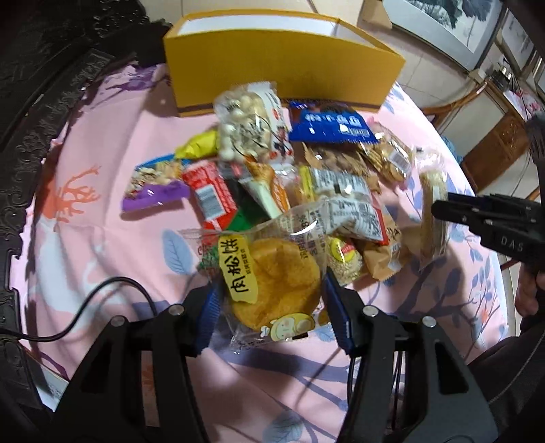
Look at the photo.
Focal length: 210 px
### If I'm looking through this camera, how far away is the blue packet at pixel (x=330, y=124)? Round it. Spell it out.
twenty centimetres

### How far from the camera would you say the bench at pixel (x=102, y=218) is? Round it. Spell it out.
seventeen centimetres

### i need the depth for the point at (x=389, y=141)
Round it. Spell it out.
twenty-three centimetres

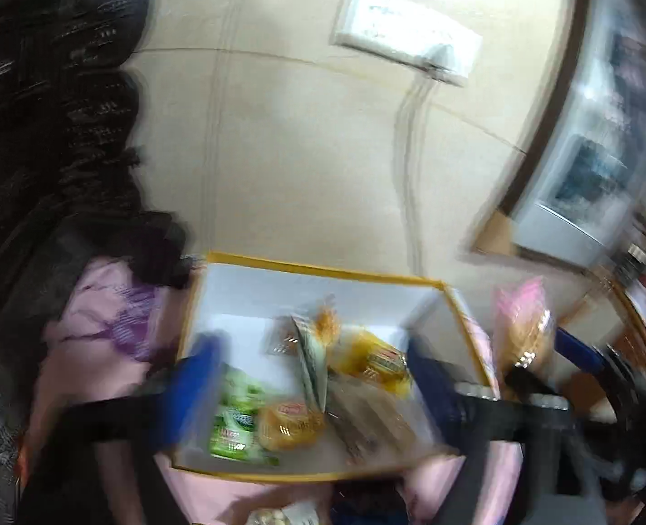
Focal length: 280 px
### If I'm looking through this camera, how far away is the point at (x=120, y=128)? Round it. Spell it out.
twenty-one centimetres

### How far from the camera would you say the orange bun pack at pixel (x=292, y=425) is? Round it. Spell it out.
twenty-five centimetres

### i need the depth for the point at (x=274, y=73)
Round it. Spell it out.
twenty-seven centimetres

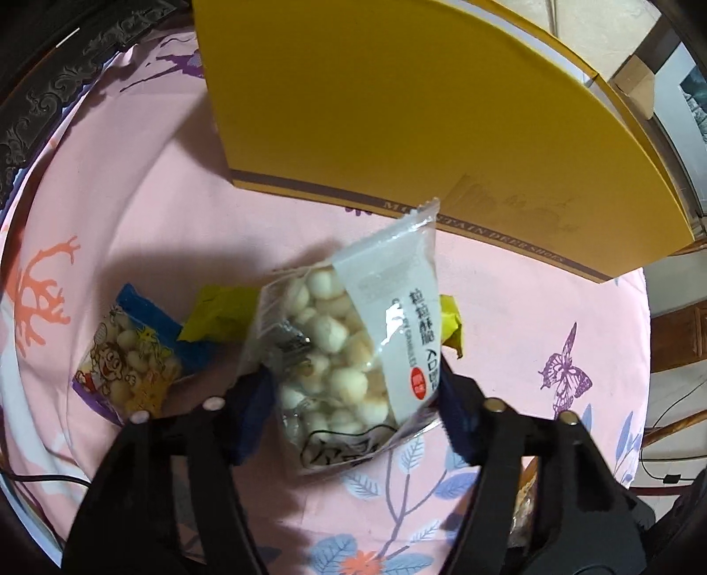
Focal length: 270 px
### If I'm looking through this camera, how far away is the yellow packet at pixel (x=217, y=319)? Round it. Spell it out.
eleven centimetres

### How far from the camera would you say the blue-purple cartoon snack bag at pixel (x=128, y=358) is? Round it. Spell it out.
nine centimetres

### i need the depth for the yellow shoe box at pixel (x=398, y=111)
Round it. Spell it out.
eight centimetres

